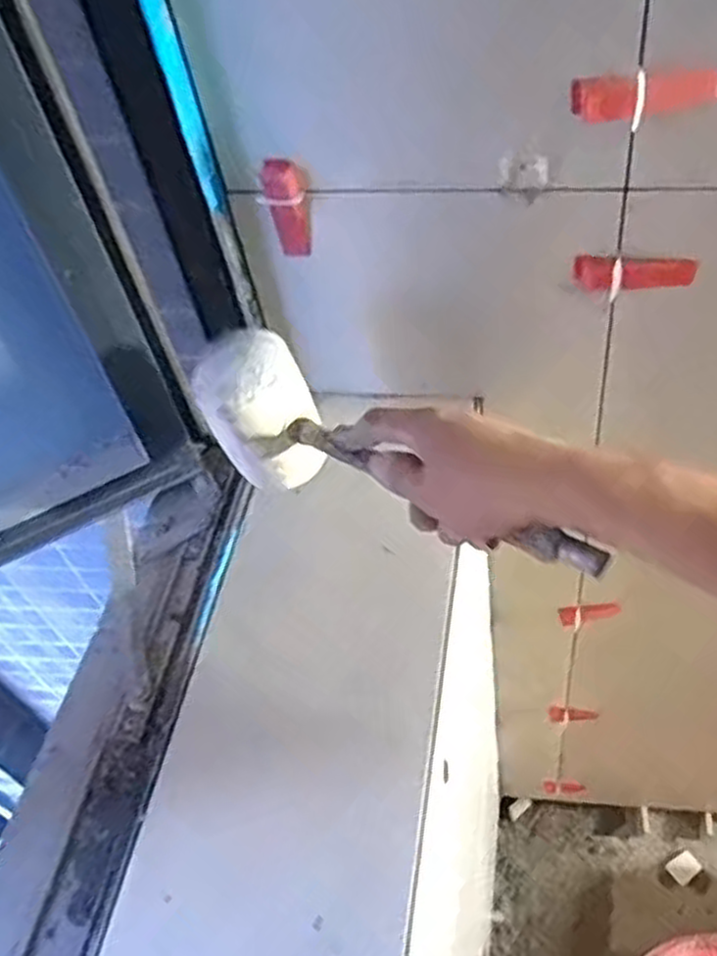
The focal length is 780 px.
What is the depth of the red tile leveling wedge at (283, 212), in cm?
56.0
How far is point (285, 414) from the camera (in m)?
0.46
